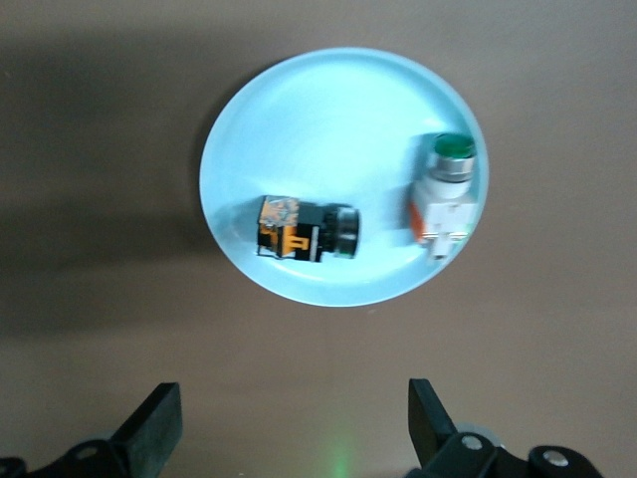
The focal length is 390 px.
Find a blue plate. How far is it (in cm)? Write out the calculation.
Position in the image: (299, 111)
Endpoints: (199, 177), (488, 177)
Apparent size = 488 - 199 = 289 px
Physical size: about 18.4 cm
Depth = focal length * physical size / apparent size = 390 * 18.4 / 289 = 24.8 cm
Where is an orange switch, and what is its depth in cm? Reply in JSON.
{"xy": [306, 230], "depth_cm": 24.5}
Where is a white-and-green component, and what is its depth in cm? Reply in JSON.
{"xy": [444, 197], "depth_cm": 23.7}
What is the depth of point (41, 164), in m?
0.254
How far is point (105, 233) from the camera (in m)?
0.286
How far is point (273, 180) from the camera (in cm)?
26.1
